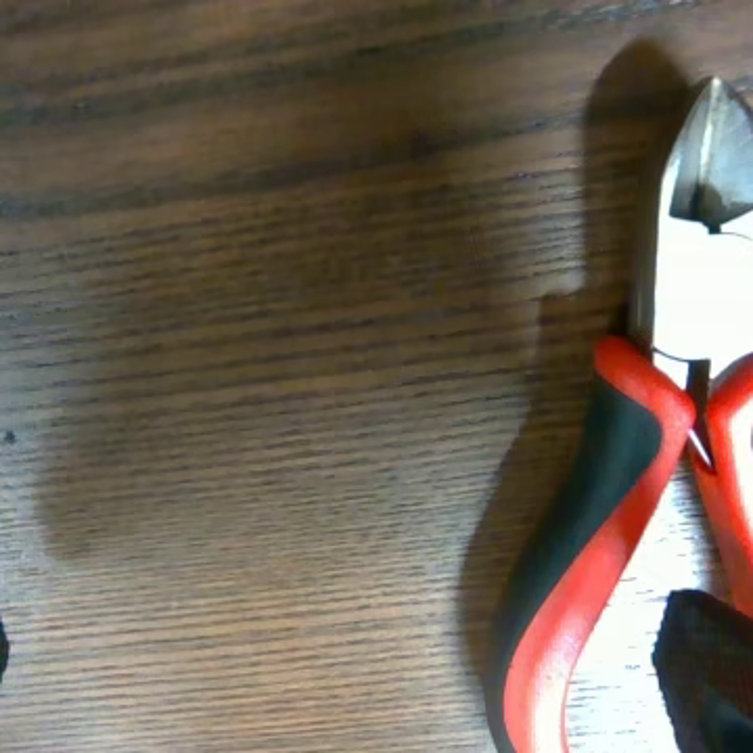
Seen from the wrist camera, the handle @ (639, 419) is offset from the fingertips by 4 centimetres right.
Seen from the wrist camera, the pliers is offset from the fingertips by 4 centimetres right.
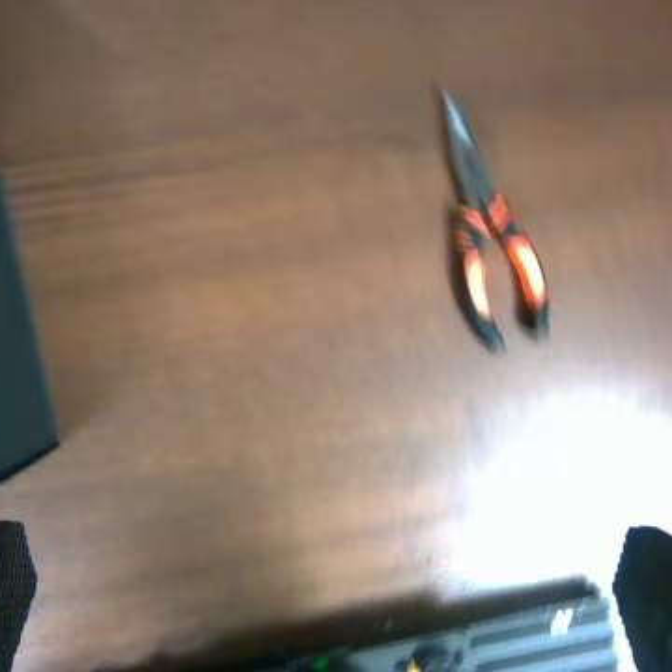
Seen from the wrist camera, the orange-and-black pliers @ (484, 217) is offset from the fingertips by 11 centimetres right.
